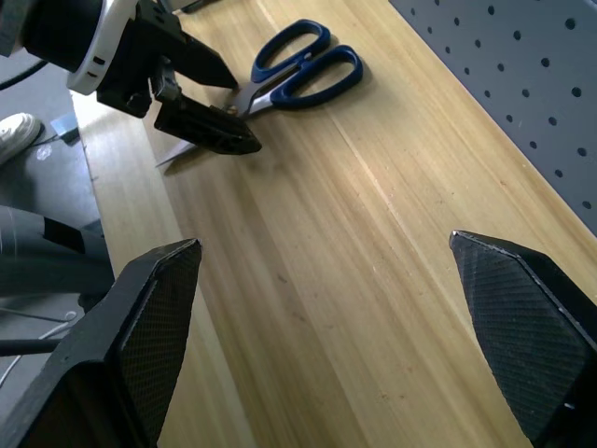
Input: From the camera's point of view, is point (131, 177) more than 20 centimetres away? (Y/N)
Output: Y
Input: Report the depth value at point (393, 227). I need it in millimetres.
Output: 238 millimetres
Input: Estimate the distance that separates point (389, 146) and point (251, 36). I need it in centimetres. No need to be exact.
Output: 17 centimetres
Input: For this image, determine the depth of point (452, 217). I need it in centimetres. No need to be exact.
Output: 23 centimetres
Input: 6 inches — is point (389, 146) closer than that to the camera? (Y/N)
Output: N
